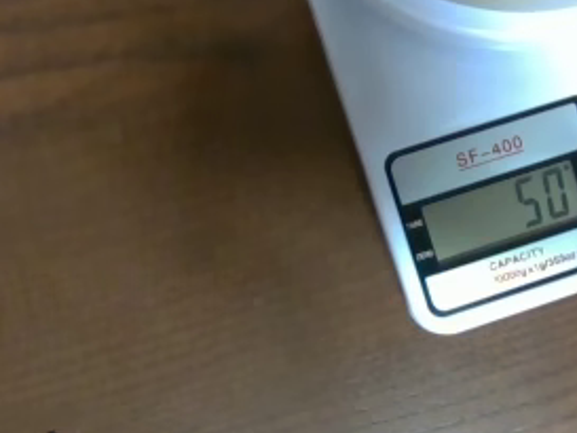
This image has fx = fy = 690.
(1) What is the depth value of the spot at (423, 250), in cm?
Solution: Approximately 21.7 cm
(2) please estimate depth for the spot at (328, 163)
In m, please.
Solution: Approximately 0.241 m
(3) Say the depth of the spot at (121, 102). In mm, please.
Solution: Approximately 252 mm
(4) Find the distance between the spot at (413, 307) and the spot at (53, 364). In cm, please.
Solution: Approximately 12.3 cm
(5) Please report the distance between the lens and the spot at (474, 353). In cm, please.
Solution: Approximately 22.8 cm
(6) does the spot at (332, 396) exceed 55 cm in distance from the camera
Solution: No
